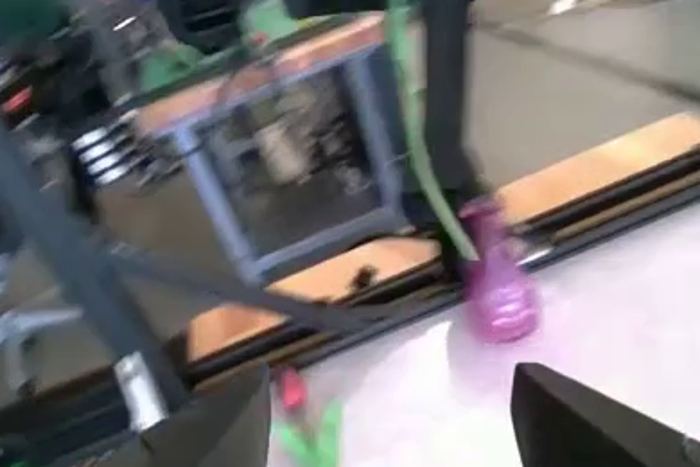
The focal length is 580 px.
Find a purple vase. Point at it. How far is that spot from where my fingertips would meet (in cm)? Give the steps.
Where the fingertips would meet: at (395, 390), depth: about 10.9 cm
Purple vase: at (503, 297), depth: about 57.1 cm
Ahead = object depth - fingertip depth = 57.1 - 10.9 = 46.2 cm
Right of the fingertips: about 15.1 cm
Down from the fingertips: about -1.3 cm
Straight-line distance = sqrt(ahead^2 + right^2 + down^2) = sqrt(46.2^2 + 15.1^2 + (-1.3)^2) = 48.6 cm
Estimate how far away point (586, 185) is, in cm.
73.8
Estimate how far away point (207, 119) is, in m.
1.81
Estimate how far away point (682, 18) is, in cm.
304.8
